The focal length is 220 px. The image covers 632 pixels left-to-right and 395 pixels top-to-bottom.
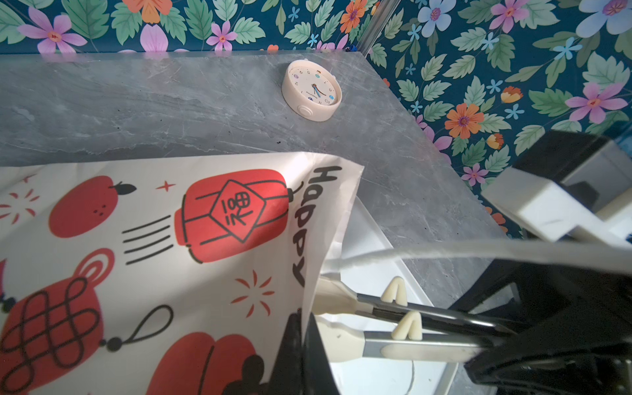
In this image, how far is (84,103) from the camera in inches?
11.29

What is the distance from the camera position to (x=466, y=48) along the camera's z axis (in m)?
0.55

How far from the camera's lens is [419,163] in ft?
1.79

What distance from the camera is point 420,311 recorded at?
0.471 feet

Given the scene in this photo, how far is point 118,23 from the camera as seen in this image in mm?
334

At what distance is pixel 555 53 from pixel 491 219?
13.78 inches

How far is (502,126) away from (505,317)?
1.919 feet

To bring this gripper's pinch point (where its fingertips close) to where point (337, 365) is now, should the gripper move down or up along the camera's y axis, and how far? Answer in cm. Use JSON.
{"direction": "down", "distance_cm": 13.9}

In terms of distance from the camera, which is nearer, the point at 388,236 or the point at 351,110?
the point at 388,236

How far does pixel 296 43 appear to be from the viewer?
1.832 ft

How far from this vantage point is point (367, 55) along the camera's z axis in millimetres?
732

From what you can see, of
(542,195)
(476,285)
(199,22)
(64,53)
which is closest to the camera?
(542,195)

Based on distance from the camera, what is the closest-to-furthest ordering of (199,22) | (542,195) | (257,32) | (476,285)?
1. (542,195)
2. (476,285)
3. (199,22)
4. (257,32)

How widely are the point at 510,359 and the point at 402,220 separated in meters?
0.32

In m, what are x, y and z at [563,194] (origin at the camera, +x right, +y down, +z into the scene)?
(0.123, -0.003, 0.103)

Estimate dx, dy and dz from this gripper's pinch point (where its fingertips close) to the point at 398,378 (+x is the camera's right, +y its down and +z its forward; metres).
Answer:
(0.129, 0.172, 0.199)

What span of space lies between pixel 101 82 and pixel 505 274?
501mm

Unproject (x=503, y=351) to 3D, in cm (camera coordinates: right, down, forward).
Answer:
(12.3, 8.6, 13.4)

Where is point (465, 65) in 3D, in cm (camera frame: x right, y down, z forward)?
(41.5, -32.2, 56.1)

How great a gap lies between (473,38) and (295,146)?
1.722ft

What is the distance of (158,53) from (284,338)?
18.95 inches

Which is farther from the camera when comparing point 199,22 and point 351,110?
point 351,110

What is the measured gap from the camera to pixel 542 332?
125mm

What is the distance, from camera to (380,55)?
70.3cm

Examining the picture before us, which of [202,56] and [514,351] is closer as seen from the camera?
[514,351]

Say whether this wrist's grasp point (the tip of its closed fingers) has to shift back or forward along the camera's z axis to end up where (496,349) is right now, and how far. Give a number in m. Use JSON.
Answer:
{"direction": "forward", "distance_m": 0.043}

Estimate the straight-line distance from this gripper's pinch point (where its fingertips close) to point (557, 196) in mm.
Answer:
133
